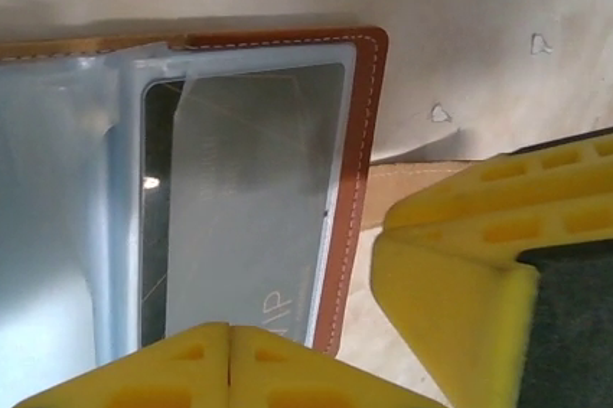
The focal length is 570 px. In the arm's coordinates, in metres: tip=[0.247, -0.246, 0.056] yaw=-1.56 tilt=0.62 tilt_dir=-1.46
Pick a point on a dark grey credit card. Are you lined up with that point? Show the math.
Dark grey credit card: at (243, 185)
Where the gripper would land if lowered vertically: (143, 265)
Offset right in the picture ≈ 0.026 m
Offset up in the picture ≈ 0.011 m
Picture right, in the arm's axes = (cos(yaw), sin(yaw)) = (cos(-1.56), sin(-1.56)) = (0.011, -1.000)
Picture up, in the arm's axes = (-sin(yaw), cos(yaw)) = (1.000, 0.011)
Move = offset right * picture right + offset up * picture up = 0.026 * (0.011, -1.000) + 0.011 * (1.000, 0.011) = (0.011, -0.026) m
New position = tip + move = (0.247, -0.246) + (0.011, -0.026) = (0.258, -0.272) m
Length of the move = sqrt(0.011^2 + (-0.026)^2) = 0.028 m
Lined up (within 0.02 m)? 0.028 >= 0.02, so no
